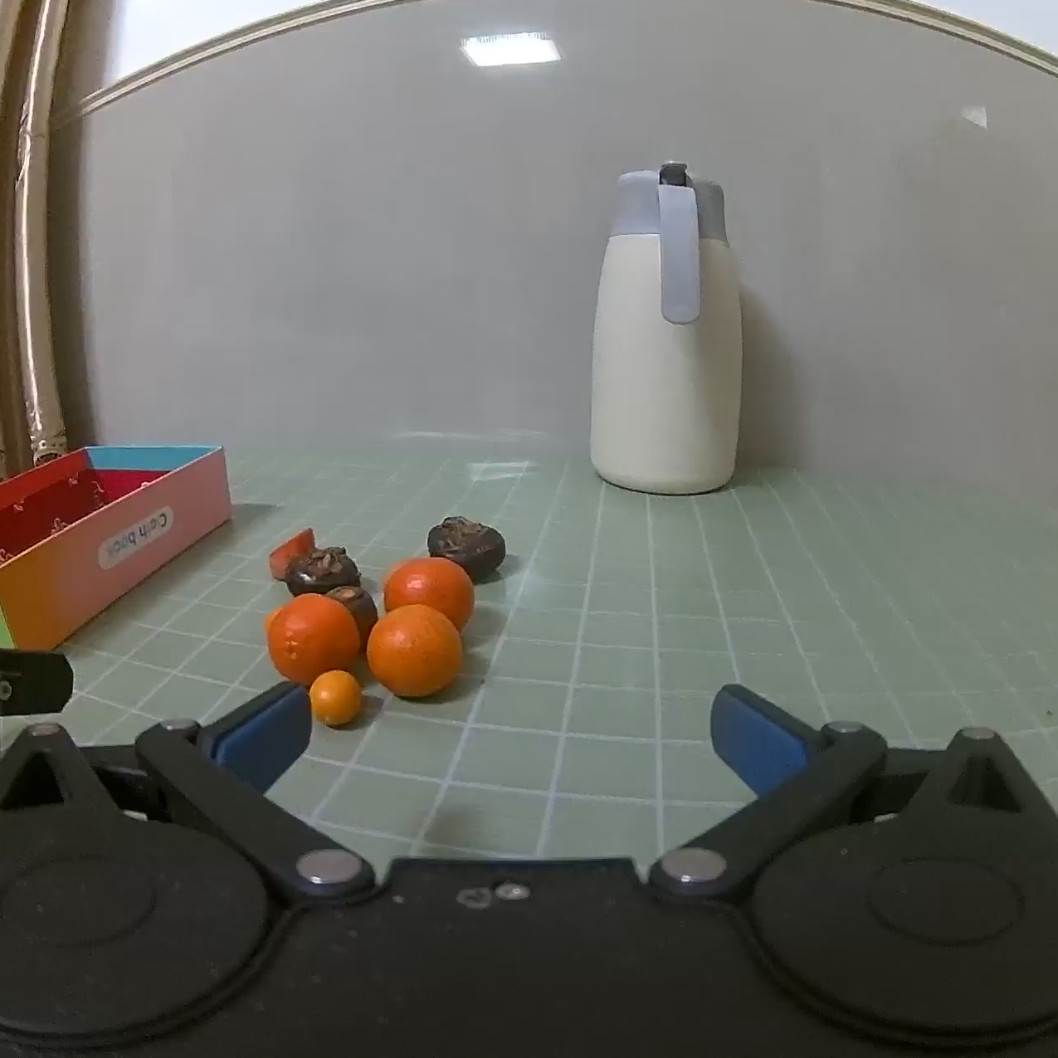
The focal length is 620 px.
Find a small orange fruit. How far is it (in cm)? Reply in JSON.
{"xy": [337, 696], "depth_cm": 23.0}
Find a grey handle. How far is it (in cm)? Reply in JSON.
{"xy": [678, 213], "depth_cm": 38.7}
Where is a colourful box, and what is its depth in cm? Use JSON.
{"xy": [28, 558], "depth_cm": 25.2}
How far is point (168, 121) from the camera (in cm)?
58.7
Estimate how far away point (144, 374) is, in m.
0.724
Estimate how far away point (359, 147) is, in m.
0.568
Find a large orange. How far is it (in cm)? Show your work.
Position in the image: (415, 651)
Endpoints: (381, 618), (448, 684)
Span in the image = √((448 − 381)² + (684 − 618)²) = 94 px
Physical span ≈ 3.9 cm
Distance from the camera = focal length × physical span ÷ span in the image = 620 × 3.9 ÷ 94 = 25.7 cm
